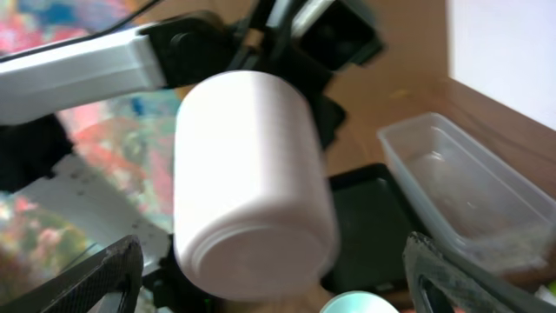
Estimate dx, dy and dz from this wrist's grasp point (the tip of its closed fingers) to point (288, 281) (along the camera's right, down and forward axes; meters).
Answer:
(0.005, 0.014, 0.014)

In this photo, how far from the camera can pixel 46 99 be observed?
0.867 feet

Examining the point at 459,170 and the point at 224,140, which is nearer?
the point at 224,140

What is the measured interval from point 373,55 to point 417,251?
146 mm

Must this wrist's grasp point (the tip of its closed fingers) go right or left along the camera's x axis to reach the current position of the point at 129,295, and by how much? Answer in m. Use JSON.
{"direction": "left", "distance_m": 0.043}

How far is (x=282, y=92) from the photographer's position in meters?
0.137

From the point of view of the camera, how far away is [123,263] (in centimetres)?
7.8

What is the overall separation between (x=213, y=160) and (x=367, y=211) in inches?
20.45

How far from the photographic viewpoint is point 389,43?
0.832 m

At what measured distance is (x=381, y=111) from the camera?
867 mm

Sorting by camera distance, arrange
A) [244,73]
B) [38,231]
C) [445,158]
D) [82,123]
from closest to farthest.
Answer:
1. [244,73]
2. [445,158]
3. [82,123]
4. [38,231]

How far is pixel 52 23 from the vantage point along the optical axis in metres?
0.807

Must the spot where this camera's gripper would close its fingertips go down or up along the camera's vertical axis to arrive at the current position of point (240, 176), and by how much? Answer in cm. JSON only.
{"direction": "up", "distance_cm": 2.8}

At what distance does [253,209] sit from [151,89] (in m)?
0.221

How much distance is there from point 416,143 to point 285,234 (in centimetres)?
61.8

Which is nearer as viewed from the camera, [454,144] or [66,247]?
[454,144]

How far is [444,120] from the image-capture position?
57.8 cm

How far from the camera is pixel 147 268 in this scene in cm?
8.8

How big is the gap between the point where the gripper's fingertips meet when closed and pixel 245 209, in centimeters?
2.1

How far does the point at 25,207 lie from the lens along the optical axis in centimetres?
110.1

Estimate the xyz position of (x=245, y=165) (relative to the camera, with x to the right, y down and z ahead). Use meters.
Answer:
(-0.010, 0.004, 0.098)

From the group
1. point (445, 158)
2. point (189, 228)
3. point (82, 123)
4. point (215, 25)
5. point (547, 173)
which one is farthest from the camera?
point (82, 123)

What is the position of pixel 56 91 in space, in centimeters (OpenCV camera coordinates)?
(-20.4, -5.9, 26.1)

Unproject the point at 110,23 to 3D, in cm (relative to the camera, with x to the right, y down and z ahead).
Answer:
(-48.1, -38.6, 81.7)

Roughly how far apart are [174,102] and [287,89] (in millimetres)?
870

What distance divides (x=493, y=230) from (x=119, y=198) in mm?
570

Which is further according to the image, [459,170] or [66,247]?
[66,247]
